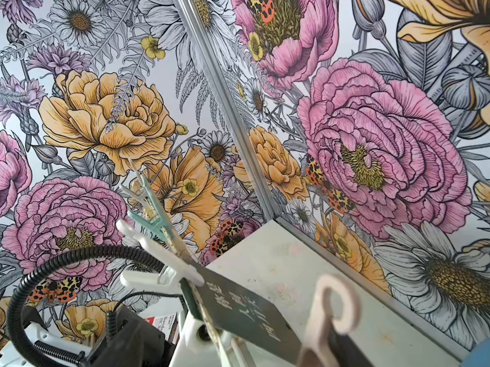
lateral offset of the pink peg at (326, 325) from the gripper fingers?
Right by 2.2 centimetres.
